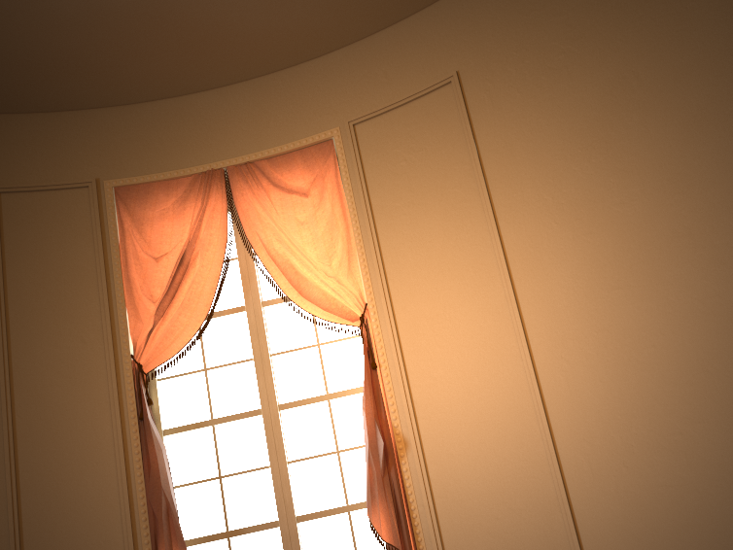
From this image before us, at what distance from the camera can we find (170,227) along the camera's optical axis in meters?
5.01

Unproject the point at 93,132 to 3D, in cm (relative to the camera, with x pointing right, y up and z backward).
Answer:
(-159, 82, -522)

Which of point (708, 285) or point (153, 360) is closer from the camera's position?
point (708, 285)

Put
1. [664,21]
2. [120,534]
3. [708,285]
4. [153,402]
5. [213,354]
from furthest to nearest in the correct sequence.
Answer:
[213,354]
[153,402]
[120,534]
[664,21]
[708,285]

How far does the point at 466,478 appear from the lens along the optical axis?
4109mm

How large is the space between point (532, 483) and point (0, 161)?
3.45m

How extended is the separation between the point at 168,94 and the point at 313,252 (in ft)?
4.49

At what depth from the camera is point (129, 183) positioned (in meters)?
5.10

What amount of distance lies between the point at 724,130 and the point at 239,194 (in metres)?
2.62

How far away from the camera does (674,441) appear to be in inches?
143

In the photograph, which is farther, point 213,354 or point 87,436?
point 213,354

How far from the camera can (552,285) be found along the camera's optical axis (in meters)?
4.15

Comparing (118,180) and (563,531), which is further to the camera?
(118,180)

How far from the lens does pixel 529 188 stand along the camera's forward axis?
435 cm

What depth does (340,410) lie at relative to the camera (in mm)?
4682

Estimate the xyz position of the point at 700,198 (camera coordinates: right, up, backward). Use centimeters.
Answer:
(145, 33, -373)

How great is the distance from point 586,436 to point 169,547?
2.07m

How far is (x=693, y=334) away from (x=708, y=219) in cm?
50

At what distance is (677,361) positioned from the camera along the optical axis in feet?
12.1

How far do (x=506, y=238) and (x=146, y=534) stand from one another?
2347 millimetres

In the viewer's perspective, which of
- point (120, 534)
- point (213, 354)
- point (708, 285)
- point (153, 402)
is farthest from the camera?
point (213, 354)

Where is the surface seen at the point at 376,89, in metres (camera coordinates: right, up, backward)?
(0.06, 1.04, -5.00)

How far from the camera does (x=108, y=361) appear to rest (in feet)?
15.2
